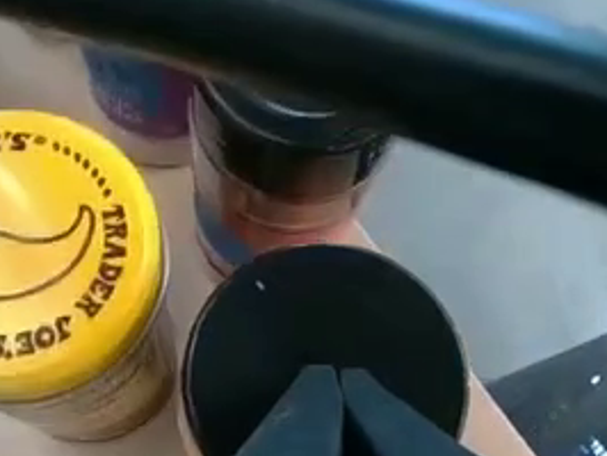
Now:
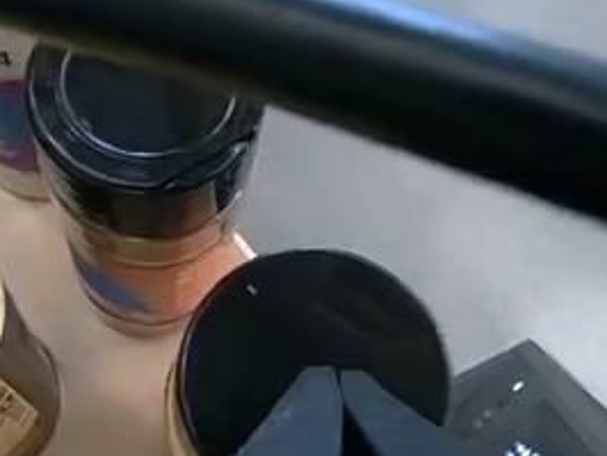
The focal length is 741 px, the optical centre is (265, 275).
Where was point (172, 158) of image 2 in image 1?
[327, 121]
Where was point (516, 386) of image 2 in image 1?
[594, 379]
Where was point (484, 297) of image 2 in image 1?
[555, 290]
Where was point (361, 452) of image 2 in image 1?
on the gripper
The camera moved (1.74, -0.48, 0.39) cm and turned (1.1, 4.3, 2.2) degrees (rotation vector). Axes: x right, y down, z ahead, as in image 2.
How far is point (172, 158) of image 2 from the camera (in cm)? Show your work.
Match in image 1: (327, 121)
Lens distortion: small
With the camera's turn undone = (327, 121) rotated by (-1.1, -4.3, -2.2) degrees = (265, 135)
Disparity in x = 265 − 172 = 93 px
Pixels from centre = 265 − 265 = 0 px
Depth = (focal length × move right − pixels from centre × move ahead) / disparity = (741 × 1.74 − 0 × 0.39) / 93 = (1289.34 − 0) / 93 = 1289.34 / 93 = 13.9 cm
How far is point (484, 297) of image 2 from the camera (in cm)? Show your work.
Match in image 1: (555, 290)
Lens distortion: small
With the camera's turn undone = (555, 290) rotated by (-1.1, -4.3, -2.2) degrees = (493, 294)
Disparity in x = 493 − 484 = 9 px, too small to triangulate
Depth ≈ 121.5 cm
